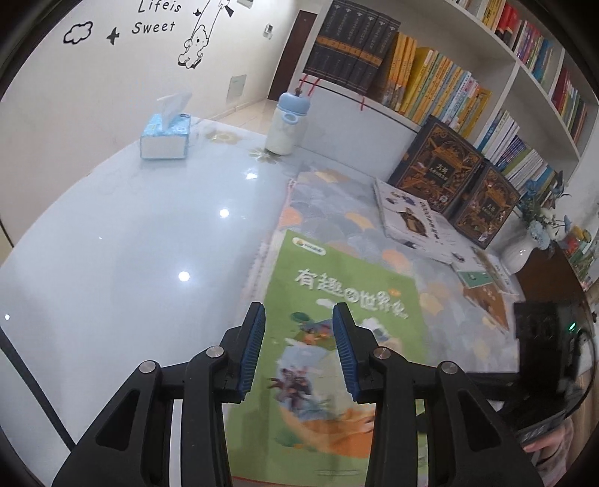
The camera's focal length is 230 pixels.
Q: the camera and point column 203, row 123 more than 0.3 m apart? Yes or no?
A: yes
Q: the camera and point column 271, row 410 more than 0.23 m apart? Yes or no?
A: no
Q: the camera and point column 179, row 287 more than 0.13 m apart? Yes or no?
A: yes
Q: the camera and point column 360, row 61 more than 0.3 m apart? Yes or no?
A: yes
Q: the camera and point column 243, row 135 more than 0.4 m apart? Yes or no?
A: yes
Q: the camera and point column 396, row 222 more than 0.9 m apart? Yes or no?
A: no
